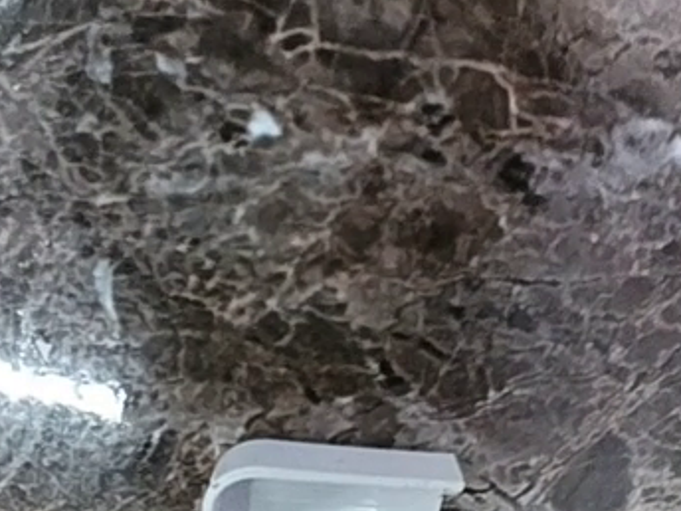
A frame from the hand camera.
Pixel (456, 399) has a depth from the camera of 10 centimetres.
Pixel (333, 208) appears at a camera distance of 9 centimetres.
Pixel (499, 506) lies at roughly 10 centimetres from the camera.
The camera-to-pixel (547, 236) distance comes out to 9 centimetres.
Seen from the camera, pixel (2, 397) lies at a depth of 9 centimetres.
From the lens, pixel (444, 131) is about 9 centimetres away.
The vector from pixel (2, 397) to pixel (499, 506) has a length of 8 centimetres.
